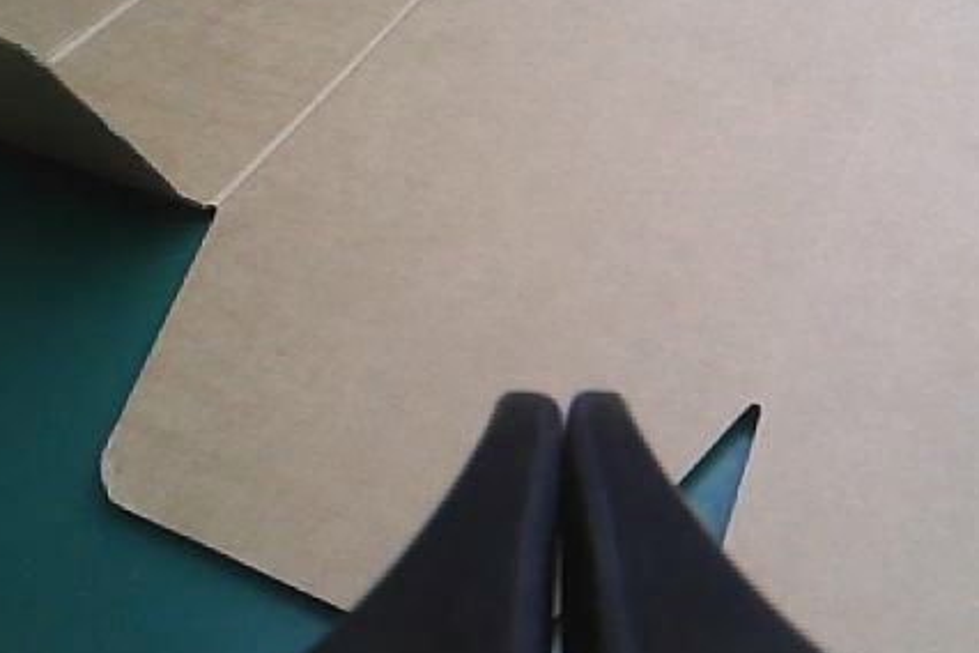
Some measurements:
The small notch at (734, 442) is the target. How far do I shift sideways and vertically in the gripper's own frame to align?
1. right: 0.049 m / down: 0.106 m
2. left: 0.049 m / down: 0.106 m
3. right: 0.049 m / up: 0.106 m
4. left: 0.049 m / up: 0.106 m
1
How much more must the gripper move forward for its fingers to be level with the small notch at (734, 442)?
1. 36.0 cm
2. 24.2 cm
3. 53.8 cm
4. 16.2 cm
4
